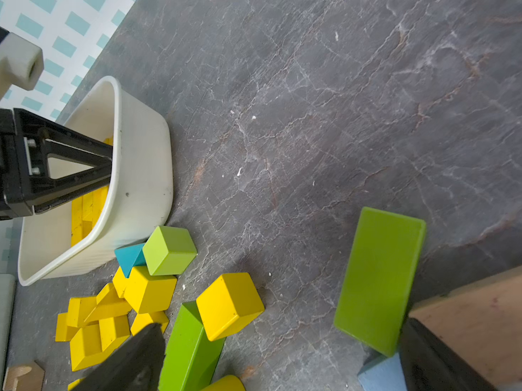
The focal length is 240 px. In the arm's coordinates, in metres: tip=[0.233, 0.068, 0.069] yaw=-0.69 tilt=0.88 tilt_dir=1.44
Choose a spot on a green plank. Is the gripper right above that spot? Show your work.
Green plank: at (380, 280)
Going straight down, the gripper lands at: (335, 316)
Offset right in the picture ≈ 0.033 m
Offset up in the picture ≈ 0.022 m
Picture right, in the arm's axes = (cos(yaw), sin(yaw)) = (cos(-0.69), sin(-0.69)) = (0.771, -0.637)
Picture up, in the arm's axes = (-sin(yaw), cos(yaw)) = (0.637, 0.771)
Move = offset right * picture right + offset up * picture up = 0.033 * (0.771, -0.637) + 0.022 * (0.637, 0.771) = (0.039, -0.004) m
Target = tip + move = (0.233, 0.068) + (0.039, -0.004) = (0.272, 0.064) m
Length of the move = sqrt(0.039^2 + (-0.004)^2) = 0.039 m
Lined up (within 0.02 m)? 0.039 >= 0.02, so no
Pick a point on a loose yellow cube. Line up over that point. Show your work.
Loose yellow cube: at (229, 305)
Going straight down, the gripper lands at: (335, 316)
Offset right in the picture ≈ -0.059 m
Offset up in the picture ≈ 0.004 m
Picture right, in the arm's axes = (cos(yaw), sin(yaw)) = (cos(-0.69), sin(-0.69)) = (0.771, -0.637)
Picture up, in the arm's axes = (-sin(yaw), cos(yaw)) = (0.637, 0.771)
Move = offset right * picture right + offset up * picture up = -0.059 * (0.771, -0.637) + 0.004 * (0.637, 0.771) = (-0.043, 0.041) m
Target = tip + move = (0.233, 0.068) + (-0.043, 0.041) = (0.190, 0.109) m
Length of the move = sqrt((-0.043)^2 + 0.041^2) = 0.059 m
Lined up already (within 0.02 m)? 0.059 >= 0.02, so no
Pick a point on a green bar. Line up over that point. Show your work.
Green bar: at (189, 353)
Going straight down, the gripper lands at: (335, 316)
Offset right in the picture ≈ -0.096 m
Offset up in the picture ≈ -0.028 m
Picture right, in the arm's axes = (cos(yaw), sin(yaw)) = (cos(-0.69), sin(-0.69)) = (0.771, -0.637)
Picture up, in the arm's axes = (-sin(yaw), cos(yaw)) = (0.637, 0.771)
Move = offset right * picture right + offset up * picture up = -0.096 * (0.771, -0.637) + (-0.028) * (0.637, 0.771) = (-0.092, 0.040) m
Target = tip + move = (0.233, 0.068) + (-0.092, 0.040) = (0.141, 0.108) m
Length of the move = sqrt((-0.092)^2 + 0.040^2) = 0.100 m
Lined up already (within 0.02 m)? 0.100 >= 0.02, so no
